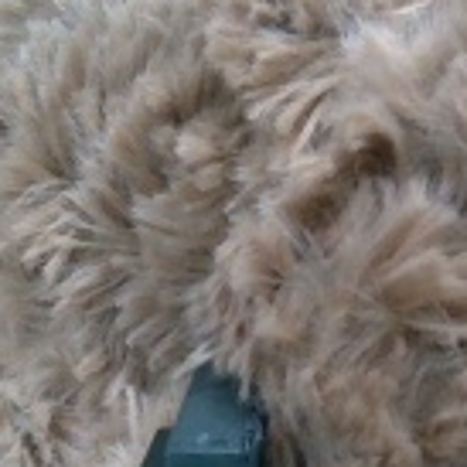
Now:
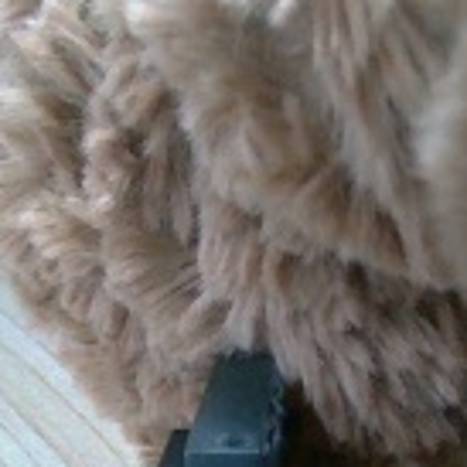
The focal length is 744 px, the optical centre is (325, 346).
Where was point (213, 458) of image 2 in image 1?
on the gripper
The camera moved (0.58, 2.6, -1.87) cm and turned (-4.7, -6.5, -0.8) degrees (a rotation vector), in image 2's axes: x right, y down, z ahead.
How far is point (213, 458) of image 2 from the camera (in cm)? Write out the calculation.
Same point in image 1: it moves with the camera, so can't triangulate
Estimated depth ≈ 7.7 cm
